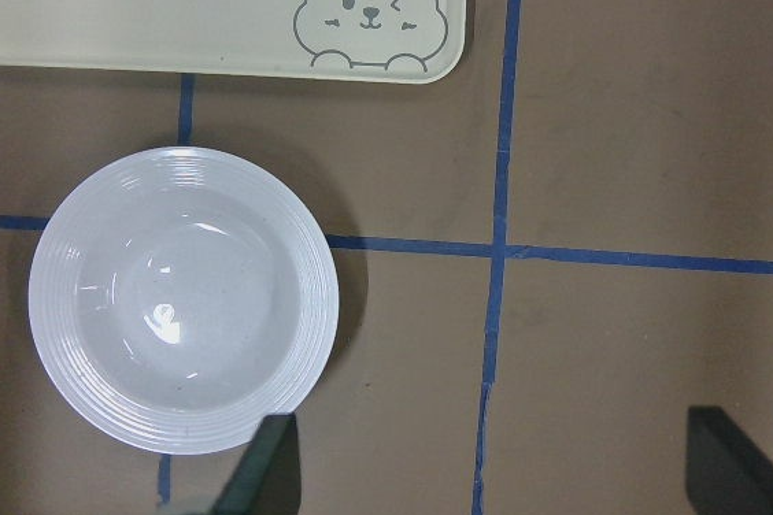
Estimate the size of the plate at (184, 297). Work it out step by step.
True span ≈ 22.2 cm
Edge pixels: (29, 301), (337, 301)
Apparent span = 337 − 29 = 308 px
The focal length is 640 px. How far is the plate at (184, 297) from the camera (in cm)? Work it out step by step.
Distance = focal length × true span / apparent span = 640 × 22.2 / 308 = 46.1 cm
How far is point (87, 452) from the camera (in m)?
0.492
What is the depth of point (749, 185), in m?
0.490
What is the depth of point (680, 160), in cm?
49.0
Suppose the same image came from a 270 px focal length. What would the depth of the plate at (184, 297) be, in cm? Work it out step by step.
Distance = focal length × true span / apparent span = 270 × 22.2 / 308 = 19.5 cm
